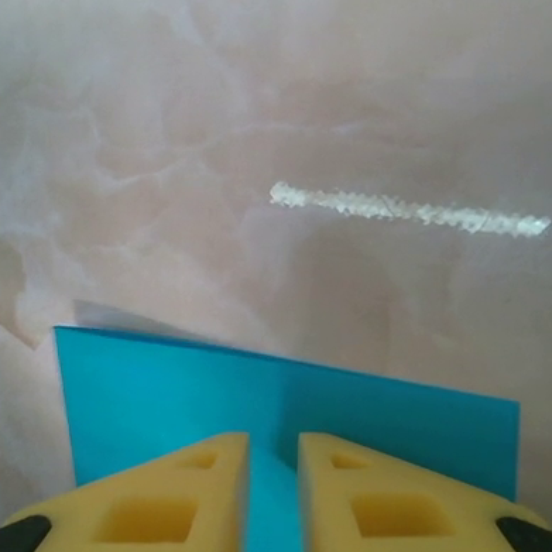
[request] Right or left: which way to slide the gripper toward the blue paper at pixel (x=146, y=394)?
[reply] Left
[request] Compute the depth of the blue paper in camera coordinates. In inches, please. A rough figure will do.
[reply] 5 inches
